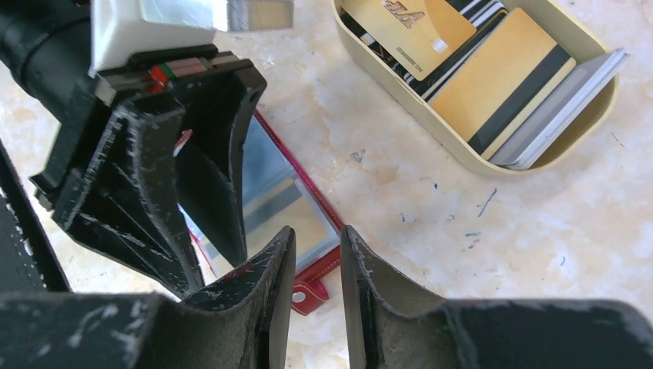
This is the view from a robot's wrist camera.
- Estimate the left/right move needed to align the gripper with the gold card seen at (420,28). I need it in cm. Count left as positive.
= -7.1
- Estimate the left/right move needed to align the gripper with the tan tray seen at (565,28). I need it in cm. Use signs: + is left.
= -15.3
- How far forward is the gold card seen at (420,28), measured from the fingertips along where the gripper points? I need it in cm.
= 15.7
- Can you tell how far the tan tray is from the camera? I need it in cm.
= 20.5
